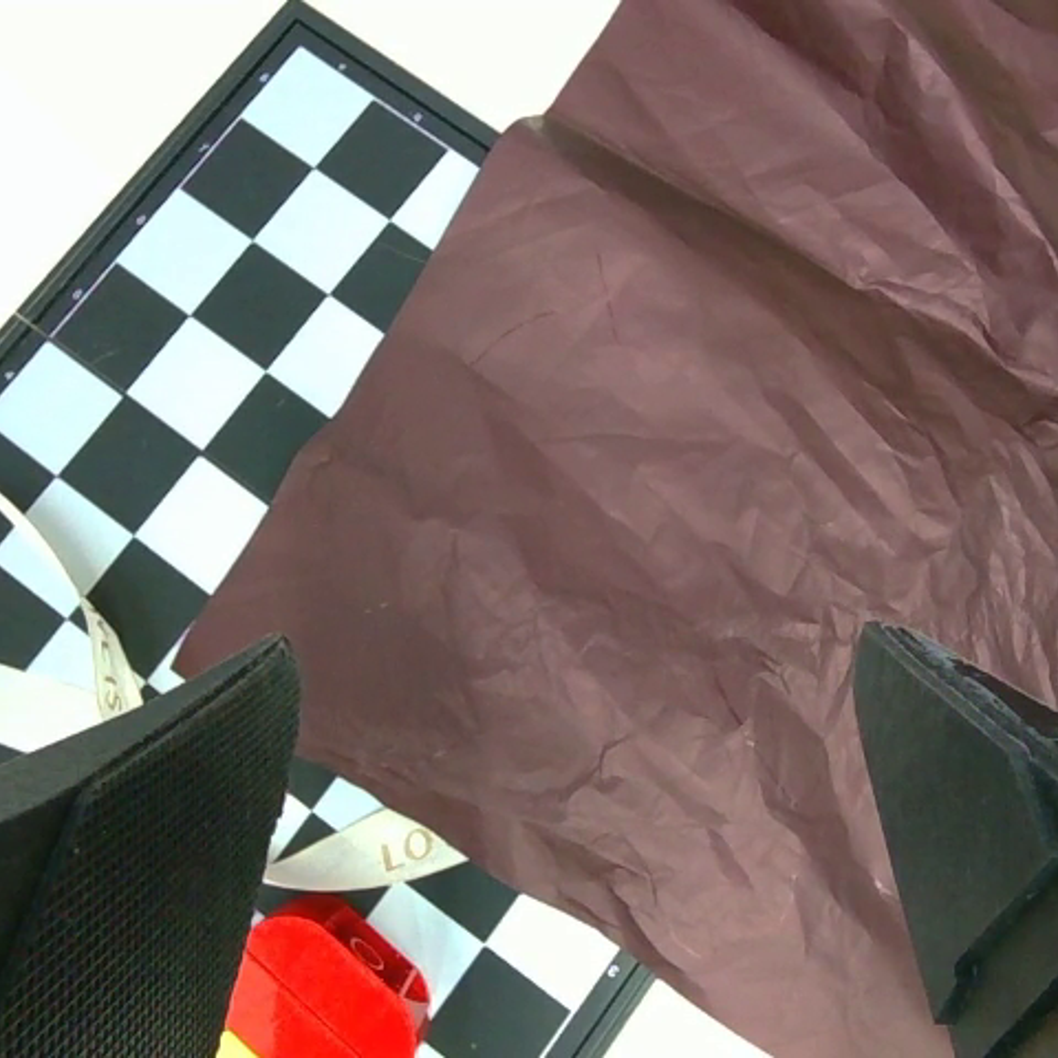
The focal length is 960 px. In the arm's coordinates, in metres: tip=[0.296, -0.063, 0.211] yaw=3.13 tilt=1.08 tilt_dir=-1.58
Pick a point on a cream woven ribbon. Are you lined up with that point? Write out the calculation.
Cream woven ribbon: at (5, 704)
Going straight down, the gripper lands at: (586, 695)
Offset right in the picture ≈ -0.193 m
Offset up in the picture ≈ -0.004 m
Picture right, in the arm's axes = (cos(yaw), sin(yaw)) = (cos(3.13), sin(3.13)) = (-1.000, 0.012)
Picture up, in the arm's axes = (-sin(yaw), cos(yaw)) = (-0.012, -1.000)
Move = offset right · picture right + offset up · picture up = -0.193 · (-1.000, 0.012) + (-0.004) · (-0.012, -1.000) = (0.193, 0.002) m
Target = tip + move = (0.296, -0.063) + (0.193, 0.002) = (0.489, -0.061) m
Length of the move = √(0.193² + 0.002²) = 0.193 m
Lined up (within 0.02 m)? 0.193 ≥ 0.02, so no
